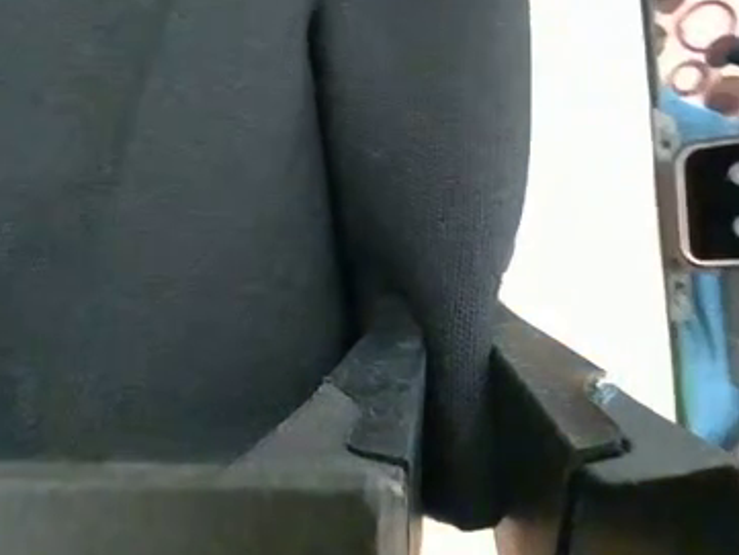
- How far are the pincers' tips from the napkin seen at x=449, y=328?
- 1.7 cm
